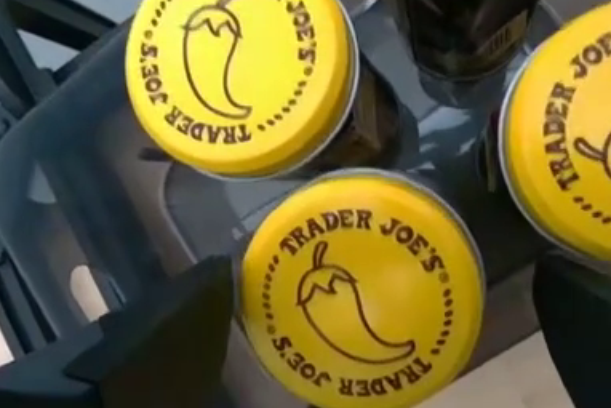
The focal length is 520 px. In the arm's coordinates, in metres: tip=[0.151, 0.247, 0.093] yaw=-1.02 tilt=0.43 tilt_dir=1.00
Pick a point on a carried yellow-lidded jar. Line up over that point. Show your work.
Carried yellow-lidded jar: at (363, 279)
Spot straight below the gripper: (381, 286)
Offset right in the picture ≈ -0.002 m
Offset up in the picture ≈ 0.003 m
Picture right, in the arm's axes = (cos(yaw), sin(yaw)) = (cos(-1.02), sin(-1.02)) = (0.523, -0.852)
Picture up, in the arm's axes = (-sin(yaw), cos(yaw)) = (0.852, 0.523)
Move = offset right × picture right + offset up × picture up = -0.002 × (0.523, -0.852) + 0.003 × (0.852, 0.523) = (0.002, 0.003) m
Target = tip + move = (0.151, 0.247) + (0.002, 0.003) = (0.153, 0.250) m
Distance to move = √(0.002² + 0.003²) = 0.004 m
Already lined up (within 0.02 m)? 0.004 < 0.02, so yes
